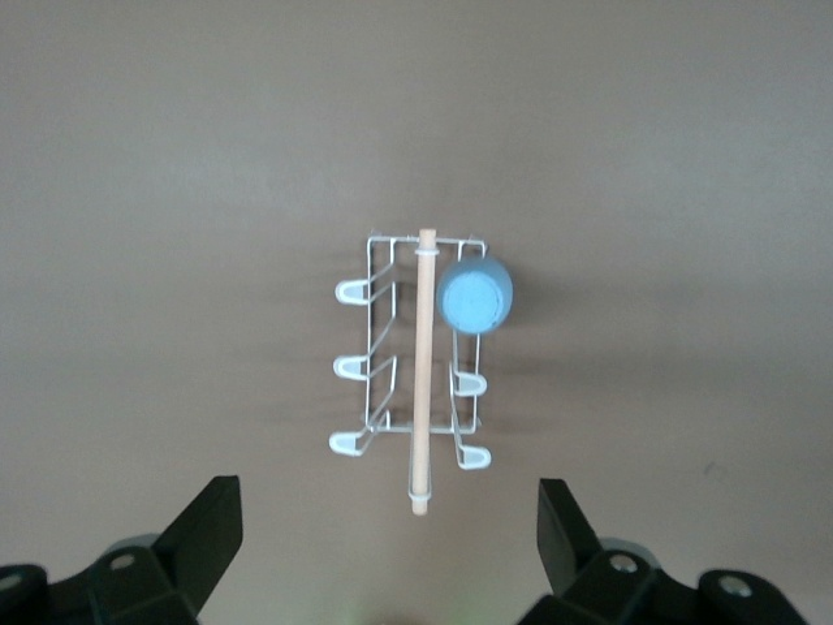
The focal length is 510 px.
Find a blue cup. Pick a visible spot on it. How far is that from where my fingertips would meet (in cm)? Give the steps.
Where the fingertips would meet: pixel (388, 508), depth: about 16.4 cm
Blue cup: pixel (473, 294), depth: about 42.7 cm
Forward = object depth - fingertip depth = 42.7 - 16.4 = 26.3 cm
Right of the fingertips: about 5.5 cm
Down from the fingertips: about -8.2 cm
Distance = sqrt(forward^2 + right^2 + down^2) = sqrt(26.3^2 + 5.5^2 + (-8.2)^2) = 28.1 cm
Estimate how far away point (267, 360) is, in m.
0.608
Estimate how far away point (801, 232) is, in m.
0.569
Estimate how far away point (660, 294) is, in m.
0.585
